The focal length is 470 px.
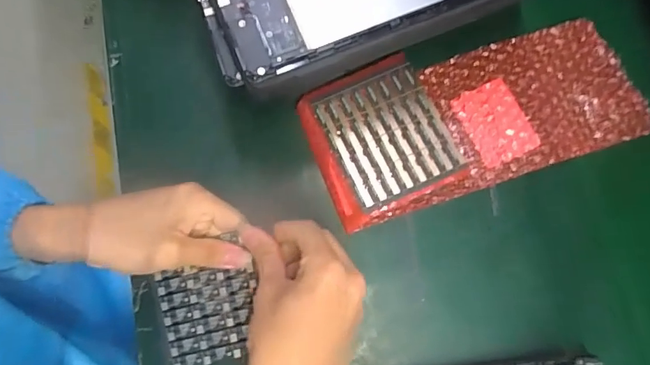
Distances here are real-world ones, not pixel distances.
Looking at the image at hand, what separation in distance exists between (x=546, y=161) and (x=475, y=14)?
0.148m

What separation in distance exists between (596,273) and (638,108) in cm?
15.7

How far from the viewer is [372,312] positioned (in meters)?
0.396

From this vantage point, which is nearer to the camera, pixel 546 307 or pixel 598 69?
pixel 546 307

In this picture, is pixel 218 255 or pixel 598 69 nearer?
pixel 218 255

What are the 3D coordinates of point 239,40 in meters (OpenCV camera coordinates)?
(-0.058, -0.096, 0.315)

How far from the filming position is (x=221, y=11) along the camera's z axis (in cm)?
32.0

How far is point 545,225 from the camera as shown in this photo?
400mm

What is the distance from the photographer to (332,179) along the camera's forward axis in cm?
40.3

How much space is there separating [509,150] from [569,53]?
4.65 inches

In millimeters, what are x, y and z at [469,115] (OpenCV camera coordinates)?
(129, -60, 423)

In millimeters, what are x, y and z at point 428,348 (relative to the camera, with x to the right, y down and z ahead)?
(83, 133, 384)

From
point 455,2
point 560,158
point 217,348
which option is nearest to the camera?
point 455,2

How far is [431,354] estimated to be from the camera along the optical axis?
383 mm

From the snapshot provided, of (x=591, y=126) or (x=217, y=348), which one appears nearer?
(x=217, y=348)

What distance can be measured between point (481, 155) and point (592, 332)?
0.162 m

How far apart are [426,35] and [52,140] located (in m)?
1.056

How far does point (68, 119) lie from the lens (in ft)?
3.702

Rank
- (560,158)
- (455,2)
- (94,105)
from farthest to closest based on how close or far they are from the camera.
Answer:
(94,105), (560,158), (455,2)

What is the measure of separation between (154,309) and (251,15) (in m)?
0.244

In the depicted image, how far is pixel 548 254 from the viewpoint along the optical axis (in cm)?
39.5

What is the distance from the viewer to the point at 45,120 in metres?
1.092

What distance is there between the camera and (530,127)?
0.415 meters
